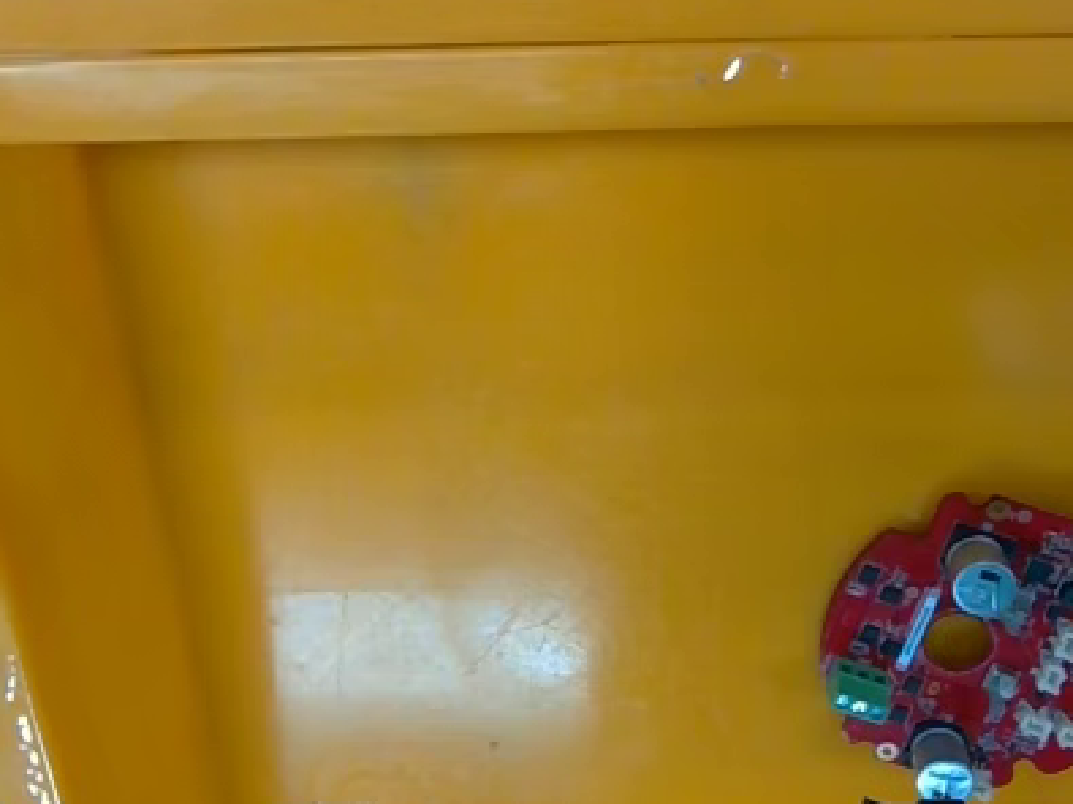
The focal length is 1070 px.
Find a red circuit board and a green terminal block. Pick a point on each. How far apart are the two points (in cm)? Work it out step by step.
Red circuit board: pixel (1071, 661), depth ≈ 29.2 cm
Green terminal block: pixel (854, 691), depth ≈ 29.9 cm
Difference in the image plane ≈ 5.9 cm
Depth difference = 29.9 - 29.2 = 0.7 cm
Distance = √(difference in the image plane² + depth difference²) = √(5.9² + 0.7²) = 5.9 cm
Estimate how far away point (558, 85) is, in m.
0.19
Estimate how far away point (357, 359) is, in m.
0.27
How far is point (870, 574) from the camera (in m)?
0.30
